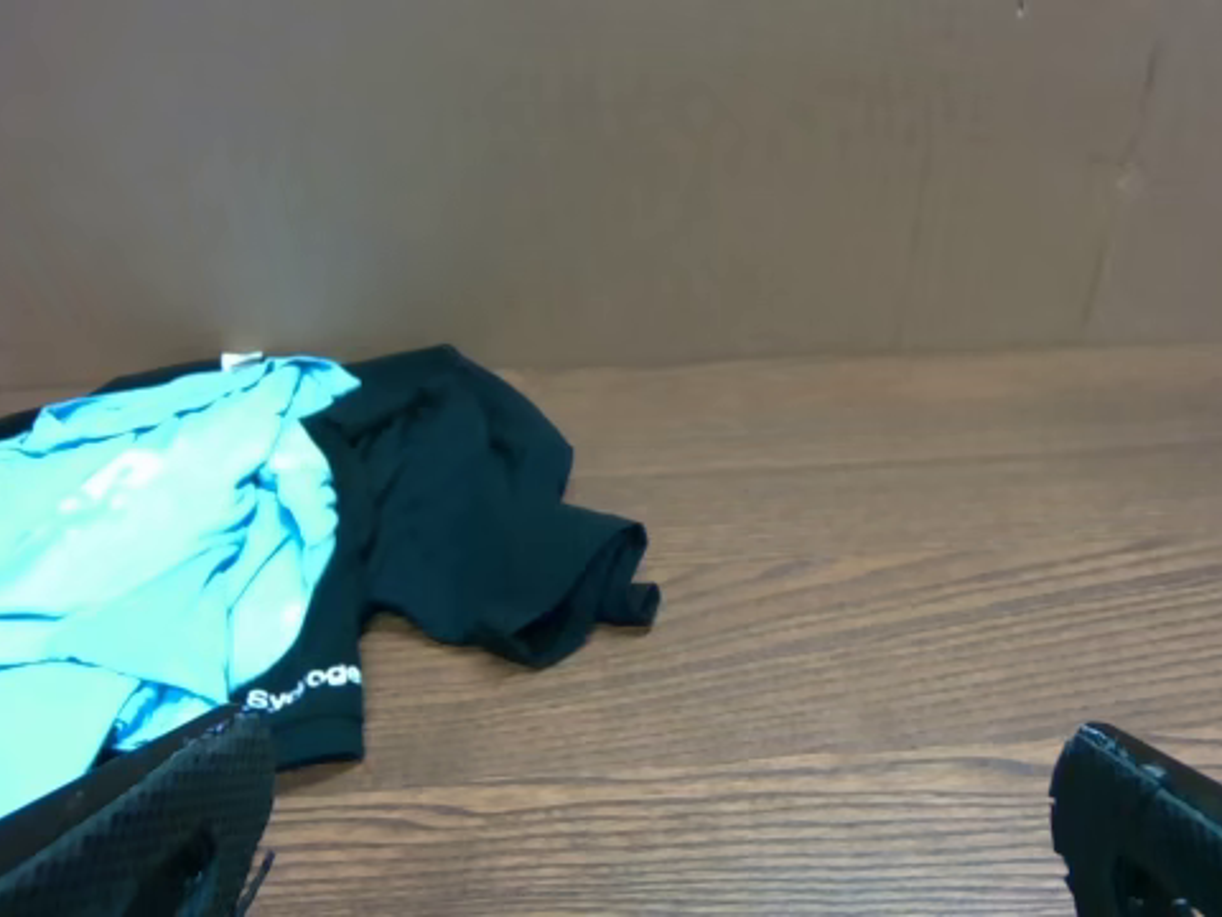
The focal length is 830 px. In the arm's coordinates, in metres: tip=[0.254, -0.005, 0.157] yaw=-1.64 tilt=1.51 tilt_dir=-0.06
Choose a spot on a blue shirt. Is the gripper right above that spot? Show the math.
Blue shirt: pixel (92, 556)
Spot straight below the gripper: below the picture
Error right in the picture ≈ -0.256 m
Error up in the picture ≈ 0.227 m
Picture right, in the arm's axes = (cos(yaw), sin(yaw)) = (cos(-1.64), sin(-1.64)) = (-0.069, -0.998)
Picture up, in the arm's axes = (-sin(yaw), cos(yaw)) = (0.998, -0.069)
Move = error right × picture right + error up × picture up = -0.256 × (-0.069, -0.998) + 0.227 × (0.998, -0.069) = (0.244, 0.240) m
Target = tip + move = (0.254, -0.005) + (0.244, 0.240) = (0.498, 0.235) m
Distance to move = √(0.244² + 0.240²) = 0.342 m
Lined up (within 0.02 m)? 0.342 ≥ 0.02, so no
